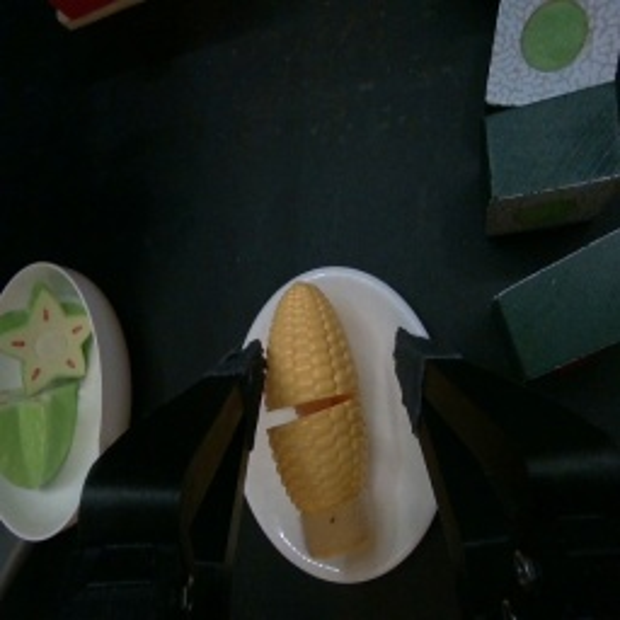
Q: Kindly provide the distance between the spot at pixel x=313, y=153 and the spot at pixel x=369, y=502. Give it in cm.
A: Approx. 12.0 cm.
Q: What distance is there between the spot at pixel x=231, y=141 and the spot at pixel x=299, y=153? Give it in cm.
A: Approx. 4.2 cm.
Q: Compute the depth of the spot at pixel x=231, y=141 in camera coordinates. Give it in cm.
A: Approx. 20.3 cm.
